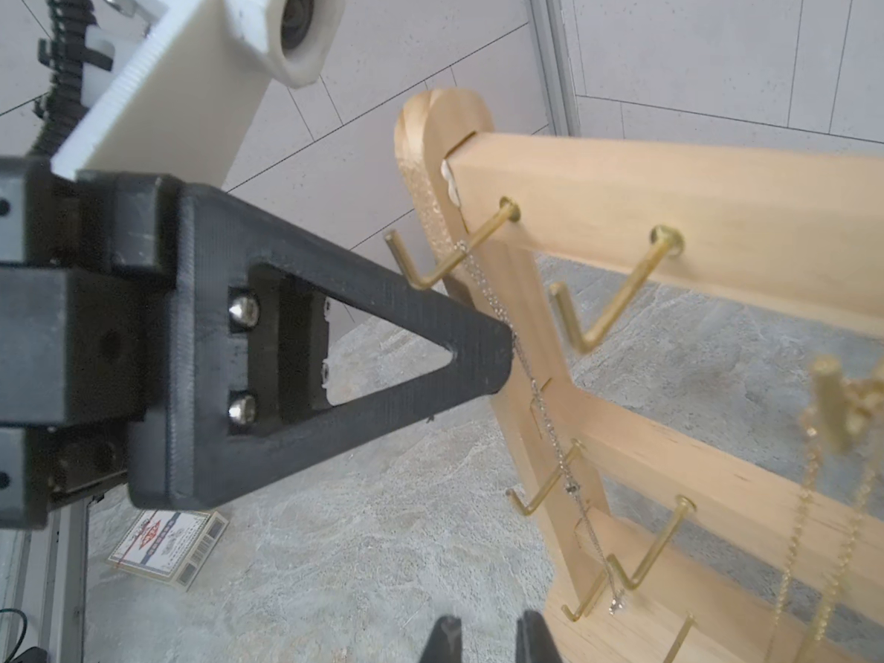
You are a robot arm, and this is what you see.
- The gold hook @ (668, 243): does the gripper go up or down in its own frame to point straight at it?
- Up.
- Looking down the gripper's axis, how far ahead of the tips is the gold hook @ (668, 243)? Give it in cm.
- 3.0 centimetres.
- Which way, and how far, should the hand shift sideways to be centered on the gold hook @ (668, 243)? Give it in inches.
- Right by 1.3 inches.
